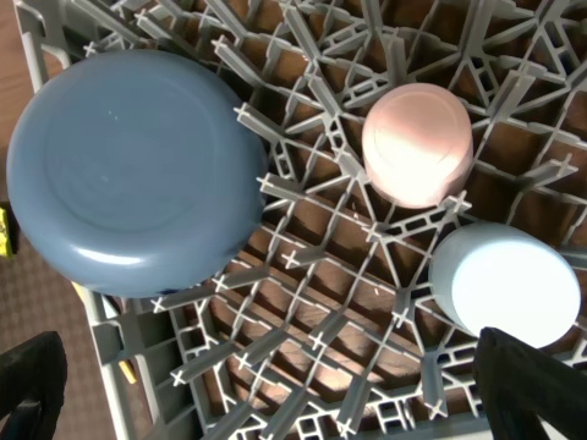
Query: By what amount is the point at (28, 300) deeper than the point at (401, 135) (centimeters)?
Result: approx. 21.1 cm
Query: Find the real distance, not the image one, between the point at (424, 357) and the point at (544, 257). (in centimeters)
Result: approx. 13.4 cm
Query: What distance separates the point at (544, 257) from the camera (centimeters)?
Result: approx. 19.9 cm
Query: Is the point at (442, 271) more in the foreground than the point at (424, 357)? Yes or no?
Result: yes
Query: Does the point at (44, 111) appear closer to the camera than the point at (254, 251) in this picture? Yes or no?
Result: yes
